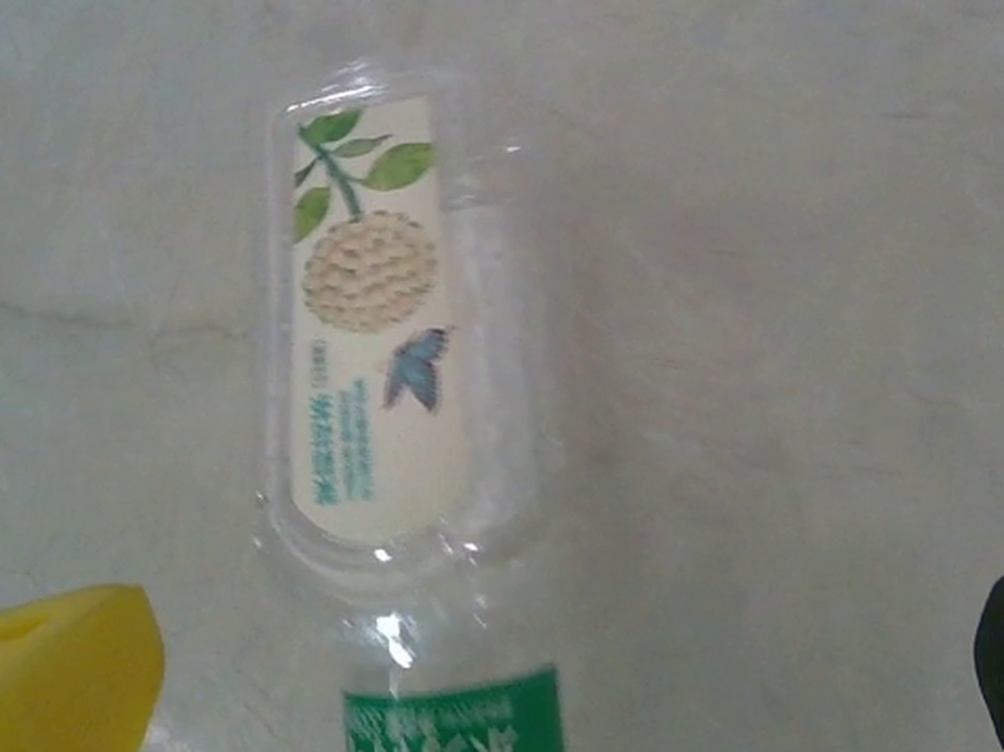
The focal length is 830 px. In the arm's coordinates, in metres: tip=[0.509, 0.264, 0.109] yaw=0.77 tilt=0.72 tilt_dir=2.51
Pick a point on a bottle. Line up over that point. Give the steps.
Bottle: pixel (388, 439)
Where the gripper would land: (630, 575)
Error right in the image ≈ -0.034 m
Error up in the image ≈ 0.025 m
Image right, in the arm's axes = (cos(yaw), sin(yaw)) = (cos(0.77), sin(0.77)) = (0.718, 0.696)
Image up, in the arm's axes = (-sin(yaw), cos(yaw)) = (-0.696, 0.718)
Move = error right × image right + error up × image up = -0.034 × (0.718, 0.696) + 0.025 × (-0.696, 0.718) = (-0.042, -0.006) m
Goal = tip + move = (0.509, 0.264) + (-0.042, -0.006) = (0.467, 0.258) m
Distance to move = √((-0.042)² + (-0.006)²) = 0.042 m
Lined up to begin with (within 0.02 m)? 0.042 ≥ 0.02, so no
